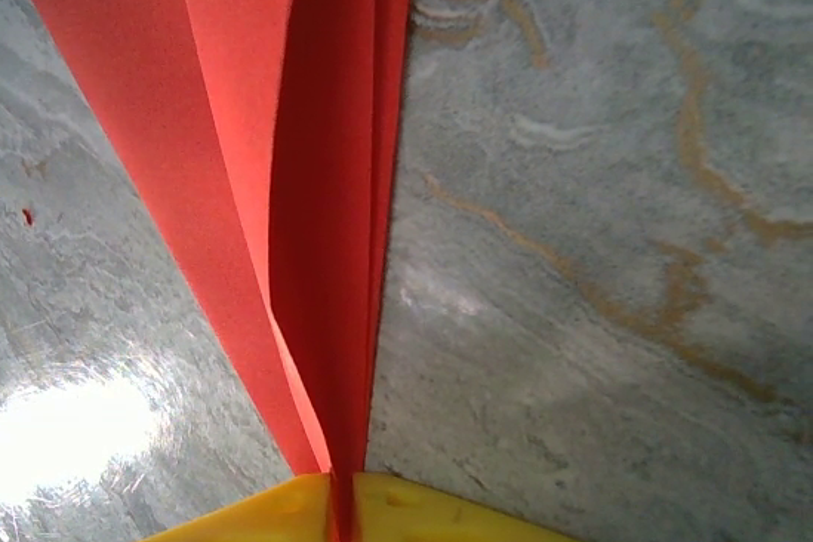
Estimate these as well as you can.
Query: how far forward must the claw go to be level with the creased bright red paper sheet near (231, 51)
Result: Around 1.5 cm
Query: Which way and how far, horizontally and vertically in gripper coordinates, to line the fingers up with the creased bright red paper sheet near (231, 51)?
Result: 1.6 cm to the left / 6.7 cm up
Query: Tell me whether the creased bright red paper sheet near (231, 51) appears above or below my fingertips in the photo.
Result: Above
